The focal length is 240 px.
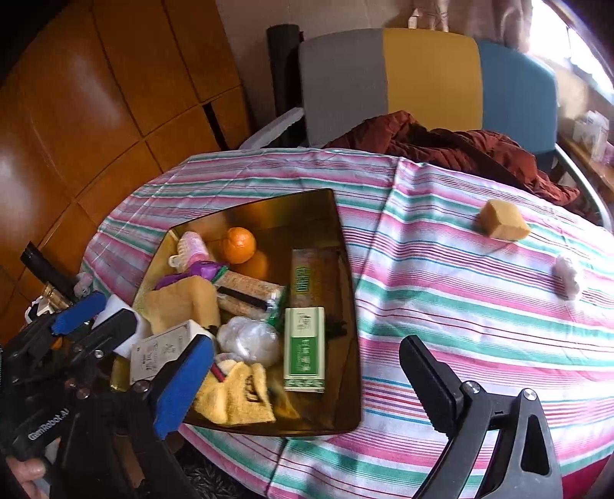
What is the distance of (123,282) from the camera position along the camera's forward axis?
37.5 centimetres

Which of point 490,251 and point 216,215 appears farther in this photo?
point 216,215

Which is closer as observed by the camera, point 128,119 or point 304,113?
point 128,119

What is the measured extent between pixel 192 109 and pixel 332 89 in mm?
681

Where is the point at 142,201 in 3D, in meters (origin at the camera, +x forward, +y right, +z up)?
(0.618, -0.539, 0.221)

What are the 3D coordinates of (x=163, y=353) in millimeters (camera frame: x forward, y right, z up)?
(190, -140, -83)

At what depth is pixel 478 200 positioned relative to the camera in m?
0.306

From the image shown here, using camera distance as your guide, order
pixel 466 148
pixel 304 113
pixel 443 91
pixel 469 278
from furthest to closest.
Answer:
pixel 304 113
pixel 443 91
pixel 466 148
pixel 469 278

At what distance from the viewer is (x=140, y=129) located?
674 millimetres

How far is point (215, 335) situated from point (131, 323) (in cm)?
12.2

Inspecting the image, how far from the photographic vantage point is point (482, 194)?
313mm

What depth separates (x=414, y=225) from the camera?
0.304 metres

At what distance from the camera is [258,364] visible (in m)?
0.187

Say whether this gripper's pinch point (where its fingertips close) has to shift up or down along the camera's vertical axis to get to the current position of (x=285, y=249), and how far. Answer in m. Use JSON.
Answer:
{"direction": "up", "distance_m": 0.063}

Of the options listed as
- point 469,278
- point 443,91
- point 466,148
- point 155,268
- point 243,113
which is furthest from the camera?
point 243,113

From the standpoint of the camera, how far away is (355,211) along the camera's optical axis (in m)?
0.336

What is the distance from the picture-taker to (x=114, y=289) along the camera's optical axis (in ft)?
1.212

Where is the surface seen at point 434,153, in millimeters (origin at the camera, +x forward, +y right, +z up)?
(427, 290, 260)

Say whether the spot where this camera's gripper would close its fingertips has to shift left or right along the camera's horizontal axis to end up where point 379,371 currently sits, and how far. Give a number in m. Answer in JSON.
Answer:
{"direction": "right", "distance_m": 0.067}

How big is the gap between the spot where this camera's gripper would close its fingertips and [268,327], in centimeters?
9.0

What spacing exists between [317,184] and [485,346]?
1.170ft

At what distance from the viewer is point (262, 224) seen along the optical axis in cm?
35.0

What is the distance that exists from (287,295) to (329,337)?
6.6 cm

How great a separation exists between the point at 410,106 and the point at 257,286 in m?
0.893

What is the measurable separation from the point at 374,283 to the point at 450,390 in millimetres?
201

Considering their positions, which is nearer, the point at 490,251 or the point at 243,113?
the point at 490,251

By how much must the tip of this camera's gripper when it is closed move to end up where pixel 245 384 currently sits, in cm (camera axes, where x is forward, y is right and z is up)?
(3.7, -4.8, -5.4)
